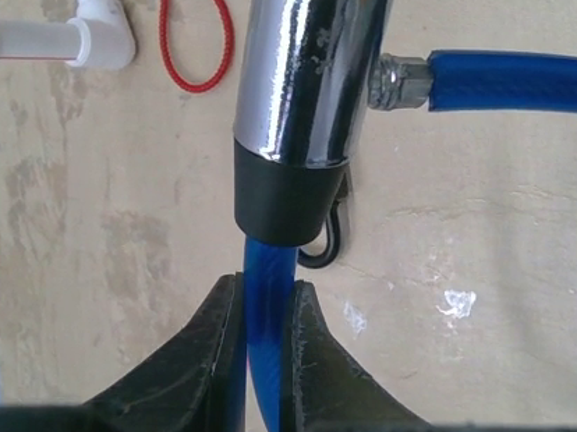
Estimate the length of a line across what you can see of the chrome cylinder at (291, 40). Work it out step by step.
Real size ≈ 2.3 cm
Edges: (246, 30), (377, 60)
Size in pixels = √((377 - 246)² + (60 - 30)²) = 134 px
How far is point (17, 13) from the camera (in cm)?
53.2
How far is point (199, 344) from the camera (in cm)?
9.7
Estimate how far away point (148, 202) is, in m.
0.462
